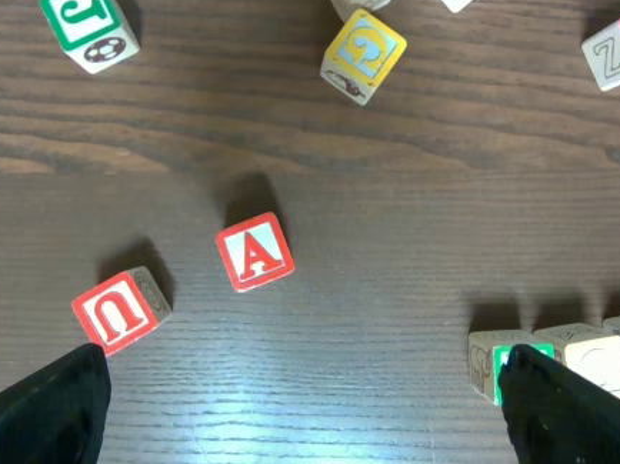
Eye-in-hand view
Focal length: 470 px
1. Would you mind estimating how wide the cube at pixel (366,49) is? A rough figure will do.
29 mm
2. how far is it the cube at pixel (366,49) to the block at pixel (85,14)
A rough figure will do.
134 mm
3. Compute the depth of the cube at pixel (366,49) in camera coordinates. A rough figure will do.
222 mm
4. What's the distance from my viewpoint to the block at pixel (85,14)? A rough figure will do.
216 mm
